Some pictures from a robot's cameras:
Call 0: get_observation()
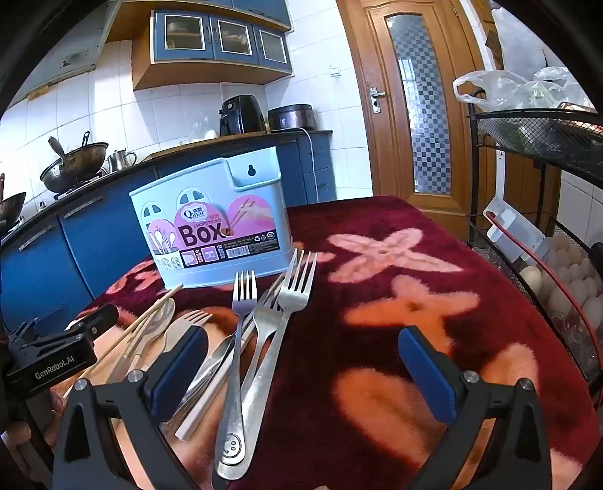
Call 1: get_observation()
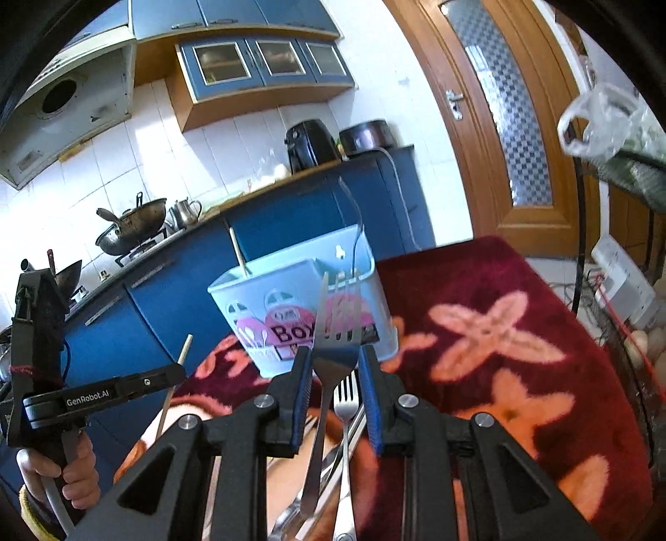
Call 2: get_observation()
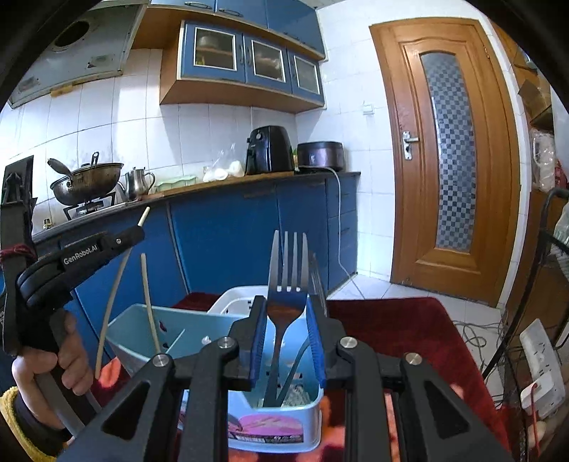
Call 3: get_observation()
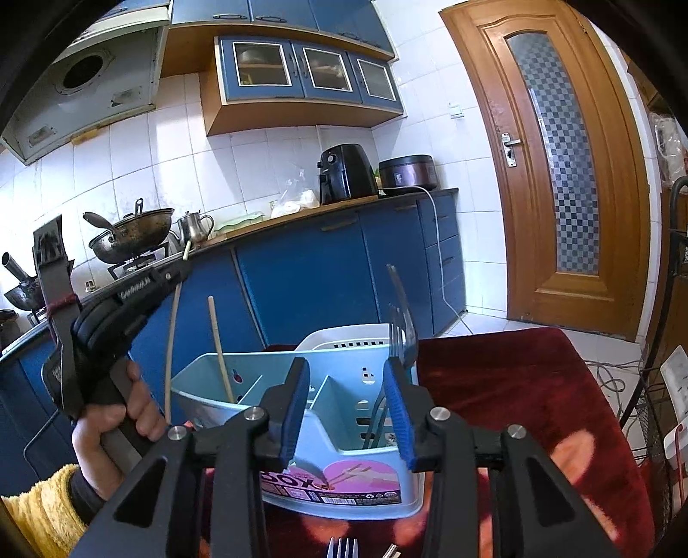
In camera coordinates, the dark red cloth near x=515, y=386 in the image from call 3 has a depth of 259 millimetres.
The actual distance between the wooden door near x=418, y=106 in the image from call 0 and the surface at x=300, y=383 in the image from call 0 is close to 1541 millimetres.
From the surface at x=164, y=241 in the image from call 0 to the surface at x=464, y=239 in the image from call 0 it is 1623 millimetres.
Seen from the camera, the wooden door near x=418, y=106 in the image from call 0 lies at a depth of 1036 millimetres.
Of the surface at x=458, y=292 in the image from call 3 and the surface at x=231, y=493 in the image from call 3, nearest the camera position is the surface at x=231, y=493 in the image from call 3.
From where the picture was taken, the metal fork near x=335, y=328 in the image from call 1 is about 130 millimetres away.
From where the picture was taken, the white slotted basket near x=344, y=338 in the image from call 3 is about 333 millimetres away.
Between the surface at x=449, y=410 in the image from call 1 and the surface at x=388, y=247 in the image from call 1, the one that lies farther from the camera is the surface at x=388, y=247 in the image from call 1.
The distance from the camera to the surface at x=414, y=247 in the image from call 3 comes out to 1147 millimetres.
